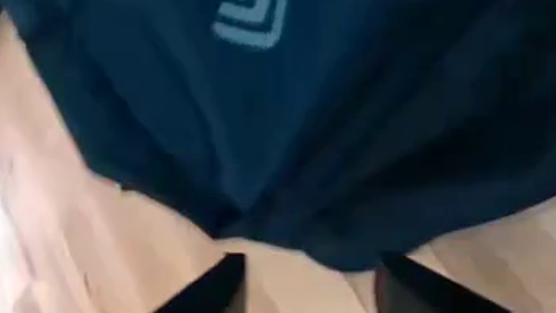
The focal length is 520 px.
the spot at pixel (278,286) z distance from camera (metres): 0.273
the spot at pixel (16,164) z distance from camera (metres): 0.412
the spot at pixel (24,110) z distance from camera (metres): 0.410
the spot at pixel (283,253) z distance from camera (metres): 0.273
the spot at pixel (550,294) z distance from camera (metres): 0.206
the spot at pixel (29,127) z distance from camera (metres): 0.406
